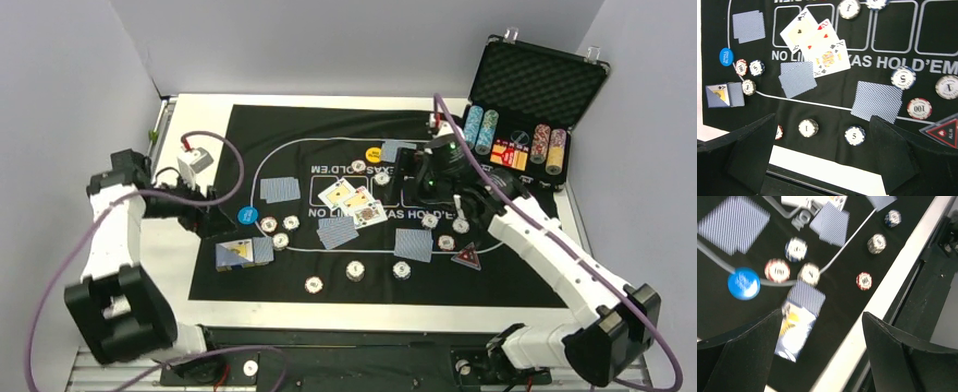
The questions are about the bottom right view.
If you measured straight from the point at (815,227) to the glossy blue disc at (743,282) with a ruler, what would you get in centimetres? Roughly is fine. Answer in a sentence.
The glossy blue disc at (743,282) lies at a distance from the point at (815,227) of about 19 centimeters.
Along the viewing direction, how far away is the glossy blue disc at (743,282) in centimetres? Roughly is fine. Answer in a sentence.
The distance between the camera and the glossy blue disc at (743,282) comes out to 27 centimeters.
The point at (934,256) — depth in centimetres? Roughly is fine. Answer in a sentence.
The estimated depth of the point at (934,256) from the camera is 52 centimeters.
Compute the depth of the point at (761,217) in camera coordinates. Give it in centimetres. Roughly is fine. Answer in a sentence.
The point at (761,217) lies at roughly 30 centimeters from the camera.
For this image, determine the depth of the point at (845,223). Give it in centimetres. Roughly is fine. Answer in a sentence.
Seen from the camera, the point at (845,223) lies at a depth of 38 centimeters.
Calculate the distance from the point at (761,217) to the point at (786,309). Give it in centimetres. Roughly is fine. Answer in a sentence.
The distance of the point at (761,217) from the point at (786,309) is about 18 centimeters.
